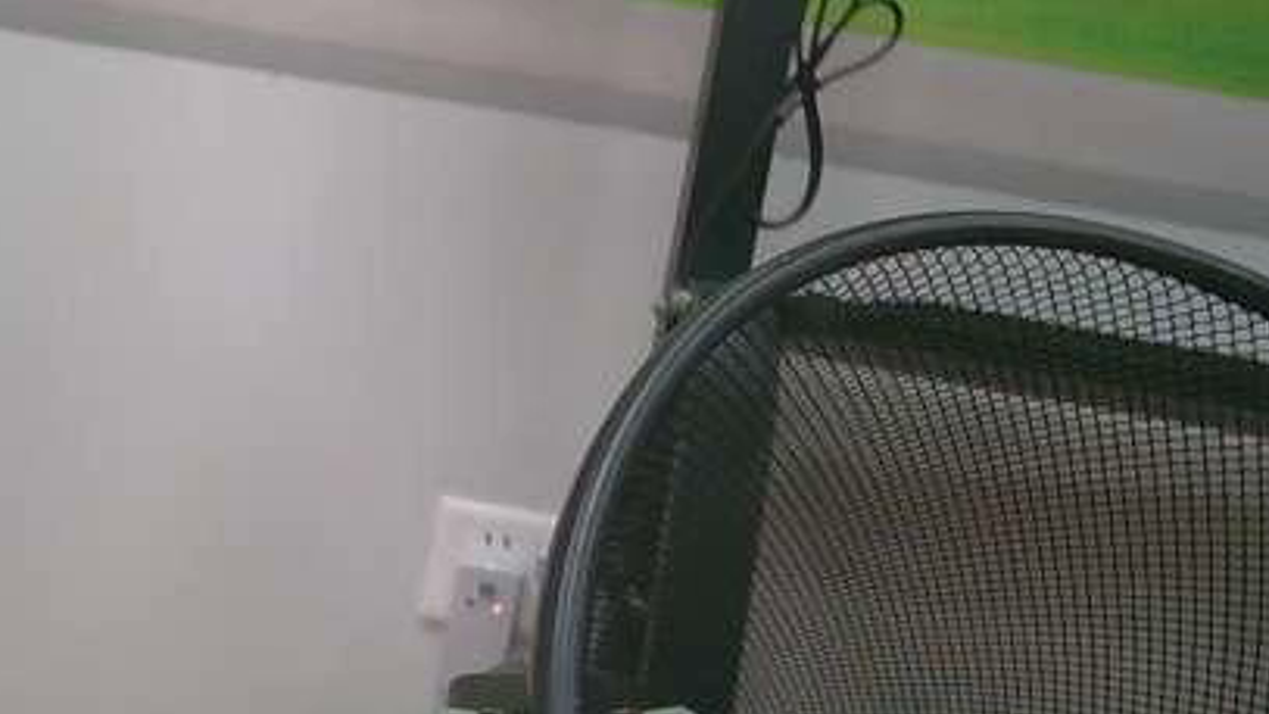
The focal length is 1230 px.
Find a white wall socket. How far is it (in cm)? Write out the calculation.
Location: (478, 534)
Opposite edges: (429, 556), (524, 573)
Size in pixels = sqrt((524 - 429)^2 + (573 - 556)^2) = 97 px
Actual size: about 6.4 cm
Depth = focal length * actual size / size in pixels = 1230 * 6.4 / 97 = 81.2 cm
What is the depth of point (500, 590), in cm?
78.0
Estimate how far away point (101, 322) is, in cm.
81.7
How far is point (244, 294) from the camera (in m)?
0.812
